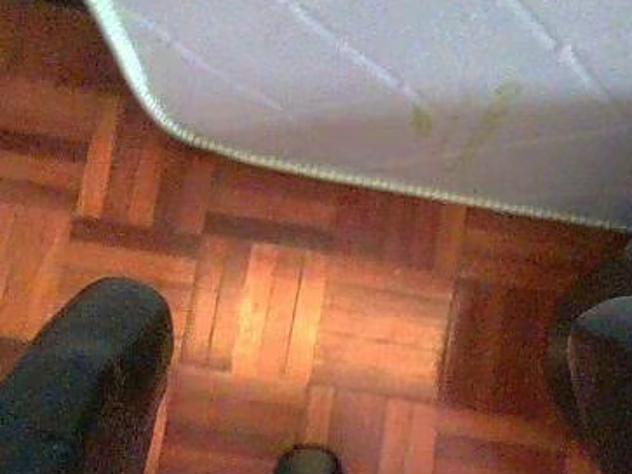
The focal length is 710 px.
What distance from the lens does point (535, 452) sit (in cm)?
64.7

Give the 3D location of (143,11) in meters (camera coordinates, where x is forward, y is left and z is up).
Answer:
(0.438, 0.104, 0.135)

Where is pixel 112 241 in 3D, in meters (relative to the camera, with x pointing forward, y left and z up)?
(0.671, 0.192, -0.005)

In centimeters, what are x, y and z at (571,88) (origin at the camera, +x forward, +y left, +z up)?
(43.2, -15.5, 9.0)

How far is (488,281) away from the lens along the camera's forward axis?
67.6cm

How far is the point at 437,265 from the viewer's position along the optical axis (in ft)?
2.223

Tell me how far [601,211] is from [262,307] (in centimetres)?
32.6

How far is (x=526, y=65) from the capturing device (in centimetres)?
41.7

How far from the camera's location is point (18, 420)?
6.6 centimetres

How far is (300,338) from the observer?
66.1 centimetres

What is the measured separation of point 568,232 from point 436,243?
13.1 cm

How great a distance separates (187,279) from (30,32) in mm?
293

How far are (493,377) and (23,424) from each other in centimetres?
63.6

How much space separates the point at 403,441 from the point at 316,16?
15.80 inches

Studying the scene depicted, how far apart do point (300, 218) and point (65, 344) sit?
604 mm

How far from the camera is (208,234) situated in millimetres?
676

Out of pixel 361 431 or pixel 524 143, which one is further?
pixel 361 431

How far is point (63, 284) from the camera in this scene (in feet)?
2.173

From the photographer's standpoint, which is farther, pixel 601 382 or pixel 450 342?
pixel 450 342

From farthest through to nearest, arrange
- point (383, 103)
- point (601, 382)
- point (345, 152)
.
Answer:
point (345, 152) → point (383, 103) → point (601, 382)

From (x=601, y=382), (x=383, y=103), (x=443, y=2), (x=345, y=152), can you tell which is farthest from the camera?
(x=345, y=152)

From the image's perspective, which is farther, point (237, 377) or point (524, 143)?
point (237, 377)

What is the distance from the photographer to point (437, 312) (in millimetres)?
670
